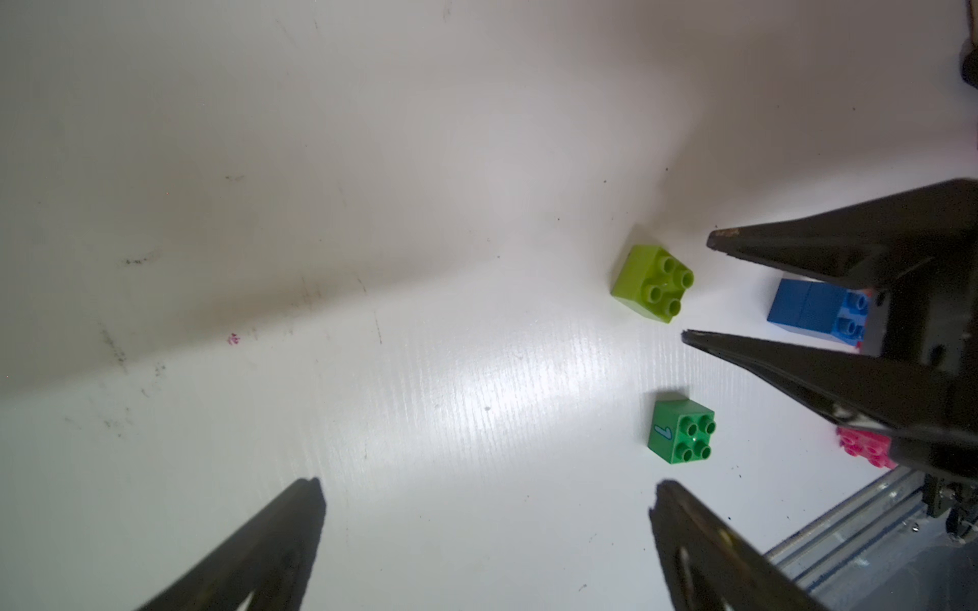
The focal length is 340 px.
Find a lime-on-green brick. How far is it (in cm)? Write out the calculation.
Position in the image: (653, 281)
Edges: (623, 267), (682, 295)
Apparent size = sqrt((682 - 623)^2 + (295 - 267)^2) = 65 px
Physical size: about 3.6 cm
Distance from the camera = focal length * physical size / apparent size = 340 * 3.6 / 65 = 18.8 cm
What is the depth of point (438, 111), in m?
0.155
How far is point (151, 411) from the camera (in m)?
0.138
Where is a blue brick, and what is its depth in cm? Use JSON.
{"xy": [823, 310], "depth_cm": 22.5}
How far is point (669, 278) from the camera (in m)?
0.190
